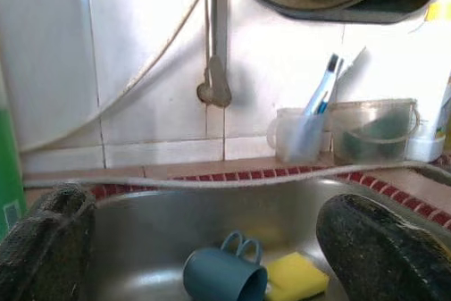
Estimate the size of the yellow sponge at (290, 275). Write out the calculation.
Physical size ≈ 6.9 cm
Opposite edges: (283, 256), (301, 300)
Size in the image = √((301 − 283)² + (300 − 256)²) = 48 px
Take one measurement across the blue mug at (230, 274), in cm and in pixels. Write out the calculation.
Physical size ≈ 10.9 cm
Opposite edges: (195, 251), (263, 296)
Size in the image = √((263 − 195)² + (296 − 251)²) = 82 px
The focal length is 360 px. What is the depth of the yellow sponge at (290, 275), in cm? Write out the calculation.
Distance from the camera = focal length × physical size ÷ size in the image = 360 × 6.9 ÷ 48 = 51.8 cm
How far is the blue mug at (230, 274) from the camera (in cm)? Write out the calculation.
Distance from the camera = focal length × physical size ÷ size in the image = 360 × 10.9 ÷ 82 = 47.9 cm
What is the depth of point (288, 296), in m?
0.481
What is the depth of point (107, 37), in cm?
49.8
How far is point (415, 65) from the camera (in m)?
0.523
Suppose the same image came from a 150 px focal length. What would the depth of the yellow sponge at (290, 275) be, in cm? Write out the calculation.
Distance from the camera = focal length × physical size ÷ size in the image = 150 × 6.9 ÷ 48 = 21.6 cm
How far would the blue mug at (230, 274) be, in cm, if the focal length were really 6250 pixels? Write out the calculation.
Distance from the camera = focal length × physical size ÷ size in the image = 6250 × 10.9 ÷ 82 = 830.8 cm
